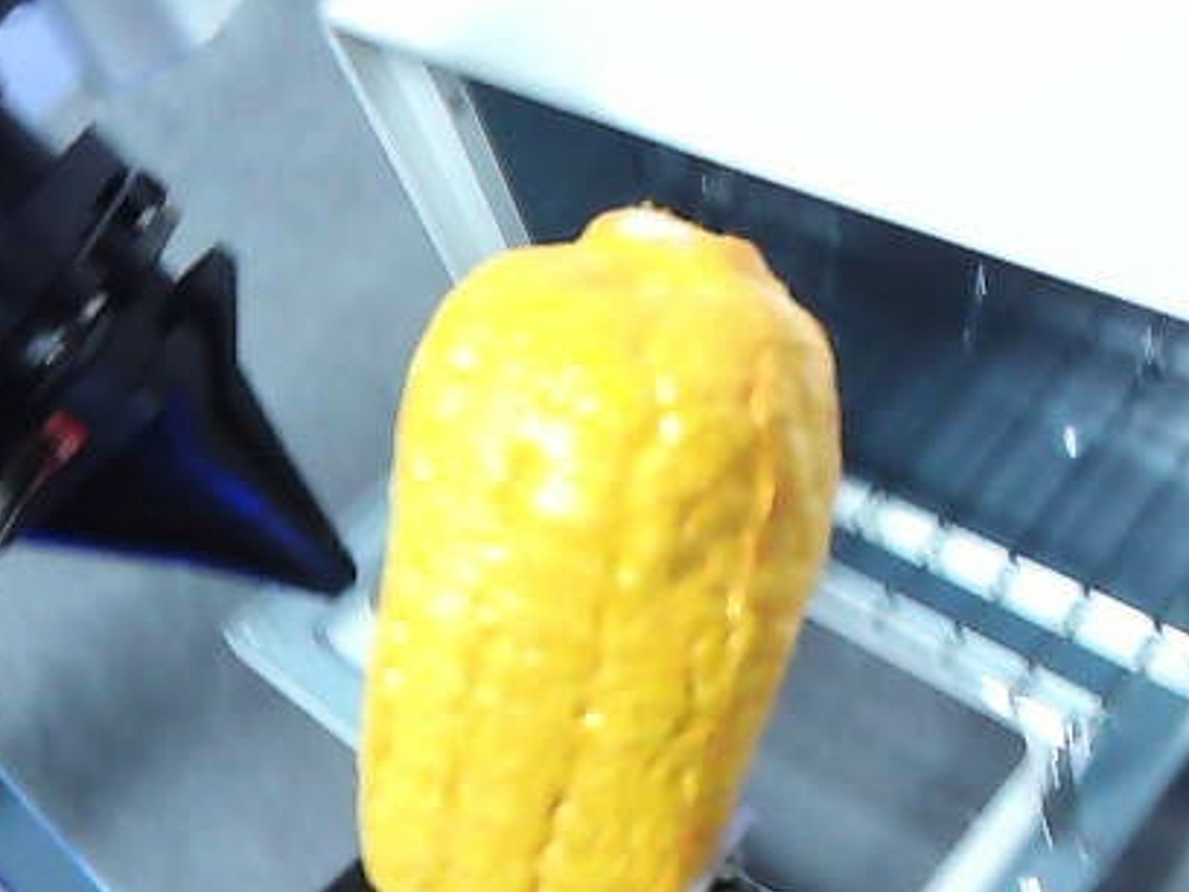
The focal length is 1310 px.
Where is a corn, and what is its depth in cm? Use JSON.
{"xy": [590, 677], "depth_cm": 10.2}
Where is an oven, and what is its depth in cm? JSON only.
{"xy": [983, 94], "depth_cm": 30.9}
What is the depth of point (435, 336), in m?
0.105
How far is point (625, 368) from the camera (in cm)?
9.6
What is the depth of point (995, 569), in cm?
41.0
